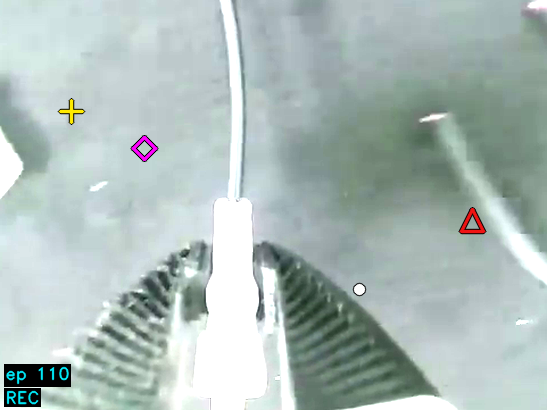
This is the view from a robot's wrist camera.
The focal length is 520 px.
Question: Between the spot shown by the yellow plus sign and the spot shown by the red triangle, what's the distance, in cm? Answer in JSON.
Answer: {"estimate_cm": 12.0}

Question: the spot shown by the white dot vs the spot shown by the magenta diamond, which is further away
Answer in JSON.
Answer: {"estimate": "spot shown by the white dot"}

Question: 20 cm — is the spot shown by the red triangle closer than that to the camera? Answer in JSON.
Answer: {"estimate": true}

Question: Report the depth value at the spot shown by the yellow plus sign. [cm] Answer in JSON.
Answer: {"estimate_cm": 13.9}

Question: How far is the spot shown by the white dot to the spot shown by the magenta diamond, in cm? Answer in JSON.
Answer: {"estimate_cm": 8.4}

